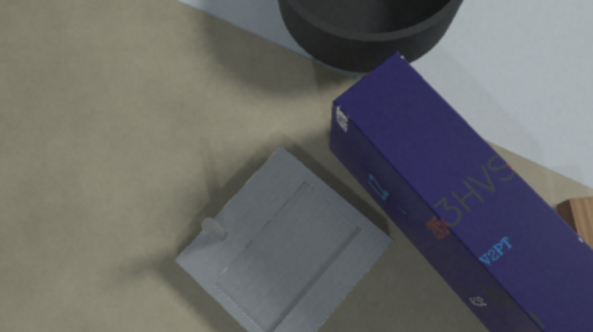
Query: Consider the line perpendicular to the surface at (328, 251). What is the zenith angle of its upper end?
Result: 0°
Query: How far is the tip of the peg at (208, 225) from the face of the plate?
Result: 0.033 m
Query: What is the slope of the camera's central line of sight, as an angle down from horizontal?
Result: 75°
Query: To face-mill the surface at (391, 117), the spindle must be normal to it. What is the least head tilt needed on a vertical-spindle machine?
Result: 0°
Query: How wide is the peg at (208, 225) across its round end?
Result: 0.006 m
